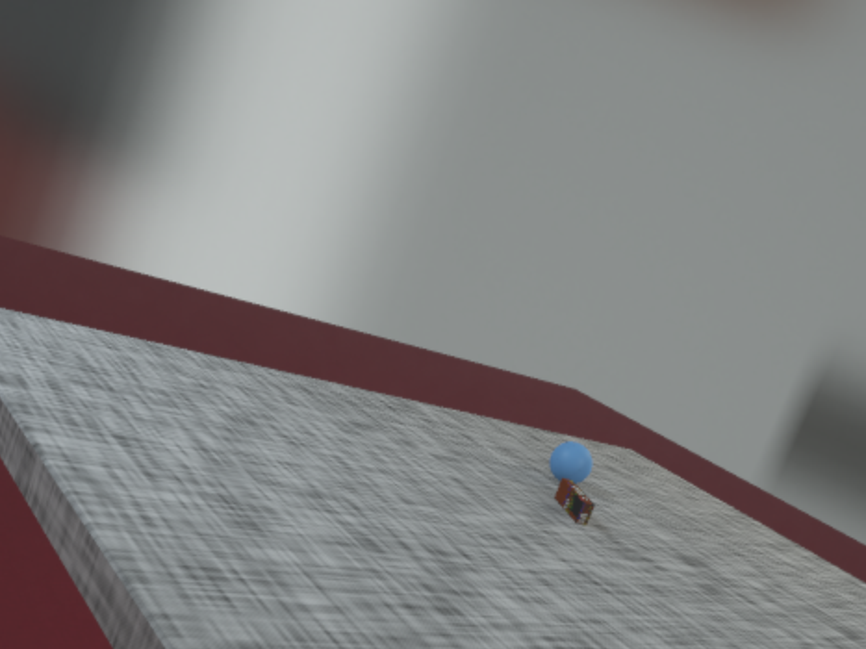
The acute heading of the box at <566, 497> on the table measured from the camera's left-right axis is 79 degrees.
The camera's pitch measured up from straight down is 84 degrees.
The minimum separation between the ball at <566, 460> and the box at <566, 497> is 2 inches.
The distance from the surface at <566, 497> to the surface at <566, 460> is 3 inches.
